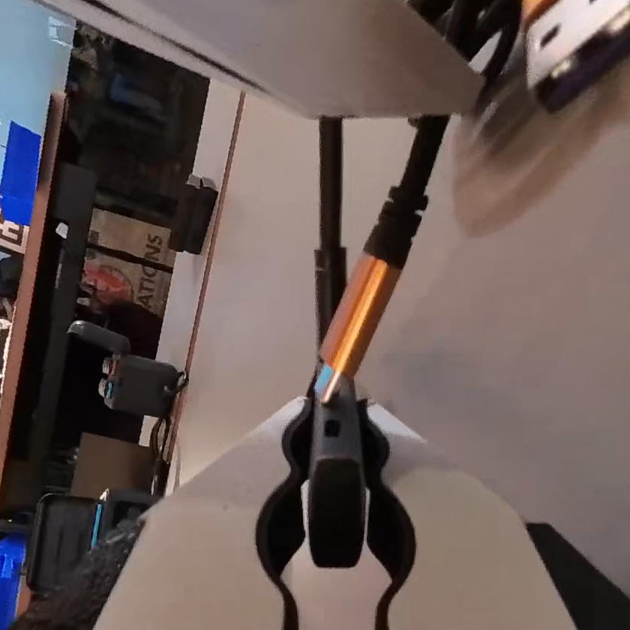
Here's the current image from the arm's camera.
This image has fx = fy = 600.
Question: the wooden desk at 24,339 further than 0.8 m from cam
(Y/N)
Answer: Y.

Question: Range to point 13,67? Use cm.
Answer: 377.5 cm.

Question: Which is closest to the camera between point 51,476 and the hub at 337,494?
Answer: The hub at 337,494.

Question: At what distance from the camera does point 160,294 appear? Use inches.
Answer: 159.0 in.

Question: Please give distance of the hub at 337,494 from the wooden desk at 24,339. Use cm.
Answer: 164.0 cm.

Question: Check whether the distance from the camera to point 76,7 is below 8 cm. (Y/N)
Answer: N.

